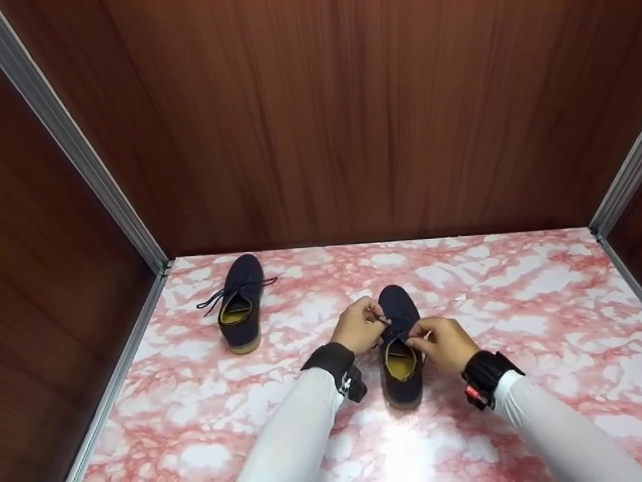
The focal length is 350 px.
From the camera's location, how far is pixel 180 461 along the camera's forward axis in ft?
2.074

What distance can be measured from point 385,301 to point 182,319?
47.2 cm

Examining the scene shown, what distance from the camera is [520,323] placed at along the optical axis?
70.7 centimetres

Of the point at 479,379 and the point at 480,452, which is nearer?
the point at 479,379

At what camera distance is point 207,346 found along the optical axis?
2.592 feet

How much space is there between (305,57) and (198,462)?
73.0 cm

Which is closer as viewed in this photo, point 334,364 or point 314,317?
point 334,364

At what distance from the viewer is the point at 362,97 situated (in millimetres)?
684

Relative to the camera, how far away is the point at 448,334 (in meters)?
0.556

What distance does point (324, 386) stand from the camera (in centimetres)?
50.4

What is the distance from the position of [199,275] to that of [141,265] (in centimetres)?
16.7

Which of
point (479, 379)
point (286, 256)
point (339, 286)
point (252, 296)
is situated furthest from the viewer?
point (286, 256)

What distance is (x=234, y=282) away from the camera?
32.03 inches

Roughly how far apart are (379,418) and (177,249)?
0.706 meters

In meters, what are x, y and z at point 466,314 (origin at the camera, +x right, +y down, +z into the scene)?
(0.318, 0.161, 0.741)

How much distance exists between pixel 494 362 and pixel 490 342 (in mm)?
194

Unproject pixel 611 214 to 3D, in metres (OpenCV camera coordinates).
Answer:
(0.746, -0.068, 0.839)

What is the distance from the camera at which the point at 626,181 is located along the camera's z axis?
77.7cm

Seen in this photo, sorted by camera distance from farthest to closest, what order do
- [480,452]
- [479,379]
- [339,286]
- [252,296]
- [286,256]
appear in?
[286,256], [339,286], [252,296], [480,452], [479,379]

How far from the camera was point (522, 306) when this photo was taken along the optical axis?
0.734 meters

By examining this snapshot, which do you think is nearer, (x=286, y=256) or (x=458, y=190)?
(x=458, y=190)

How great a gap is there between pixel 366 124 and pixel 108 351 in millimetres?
766

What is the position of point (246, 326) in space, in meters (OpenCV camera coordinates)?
(-0.150, 0.176, 0.741)
